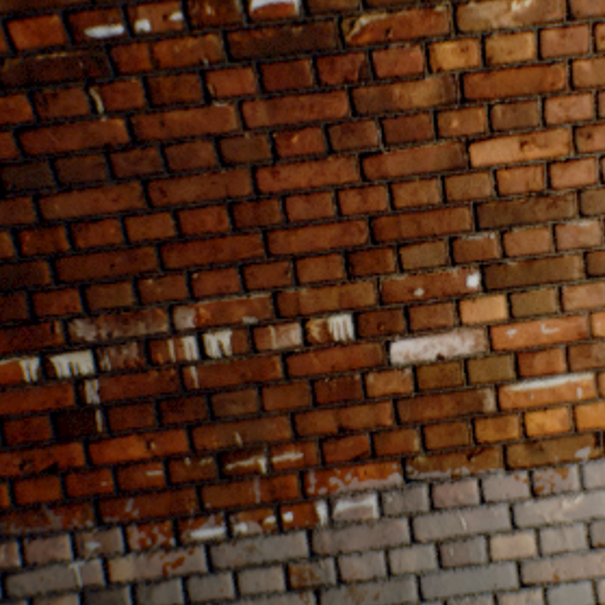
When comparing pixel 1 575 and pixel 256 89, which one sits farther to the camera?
pixel 1 575

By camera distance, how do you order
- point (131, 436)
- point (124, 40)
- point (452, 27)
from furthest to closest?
point (131, 436) > point (124, 40) > point (452, 27)

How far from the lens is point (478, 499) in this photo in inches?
82.2

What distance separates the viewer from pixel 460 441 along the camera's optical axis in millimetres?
2085

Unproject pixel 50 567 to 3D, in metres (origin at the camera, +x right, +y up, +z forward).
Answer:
(-0.73, -0.80, 2.34)

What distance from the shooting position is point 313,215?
2077 millimetres

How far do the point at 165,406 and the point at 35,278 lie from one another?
1.75 feet

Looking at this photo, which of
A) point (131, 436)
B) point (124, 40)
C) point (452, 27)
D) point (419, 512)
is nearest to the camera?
point (452, 27)

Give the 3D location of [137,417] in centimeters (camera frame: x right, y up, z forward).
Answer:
(-47, -35, 225)

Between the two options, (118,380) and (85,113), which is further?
(118,380)

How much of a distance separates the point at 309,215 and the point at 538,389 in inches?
34.3

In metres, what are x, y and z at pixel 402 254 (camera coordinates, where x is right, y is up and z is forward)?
(0.31, 0.14, 2.06)

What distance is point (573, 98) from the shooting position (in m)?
1.87

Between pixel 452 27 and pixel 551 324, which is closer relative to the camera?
pixel 452 27

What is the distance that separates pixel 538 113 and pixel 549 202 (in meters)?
0.26

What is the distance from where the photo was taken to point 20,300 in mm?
2267

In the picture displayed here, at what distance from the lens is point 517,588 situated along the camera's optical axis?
2080 mm

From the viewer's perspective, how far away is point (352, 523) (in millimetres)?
2162

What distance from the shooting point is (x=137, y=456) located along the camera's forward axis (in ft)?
7.43

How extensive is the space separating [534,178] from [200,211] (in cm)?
99

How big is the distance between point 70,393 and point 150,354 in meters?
0.27

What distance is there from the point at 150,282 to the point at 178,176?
33cm

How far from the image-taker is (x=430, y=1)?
183 cm
